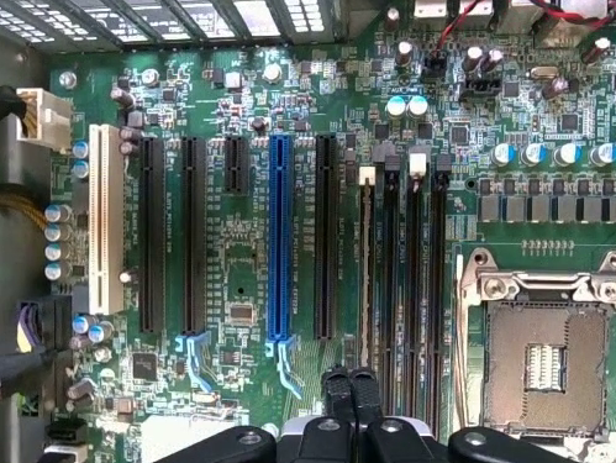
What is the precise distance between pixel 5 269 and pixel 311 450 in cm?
18.2

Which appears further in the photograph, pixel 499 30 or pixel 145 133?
pixel 145 133

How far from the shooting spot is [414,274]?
21.1 cm

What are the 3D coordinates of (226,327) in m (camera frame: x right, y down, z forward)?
(-0.038, 0.045, 0.225)

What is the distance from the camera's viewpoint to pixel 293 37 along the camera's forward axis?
8.47 inches

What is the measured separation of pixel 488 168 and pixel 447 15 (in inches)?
2.58

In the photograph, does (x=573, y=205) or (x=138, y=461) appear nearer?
(x=573, y=205)

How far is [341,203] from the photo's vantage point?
21.8 cm

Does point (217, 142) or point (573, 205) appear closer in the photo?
point (573, 205)

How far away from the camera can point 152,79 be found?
8.97 inches

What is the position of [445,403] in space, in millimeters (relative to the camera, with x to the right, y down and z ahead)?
(60, 76, 210)

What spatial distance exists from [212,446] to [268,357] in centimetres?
12.5

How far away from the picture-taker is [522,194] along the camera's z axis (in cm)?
20.9

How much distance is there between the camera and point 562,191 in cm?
20.6

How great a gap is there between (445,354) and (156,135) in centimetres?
16.6

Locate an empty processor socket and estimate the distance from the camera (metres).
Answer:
[545, 361], 0.205 metres

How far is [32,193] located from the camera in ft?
0.747

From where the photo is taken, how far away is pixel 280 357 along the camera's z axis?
20.7 cm
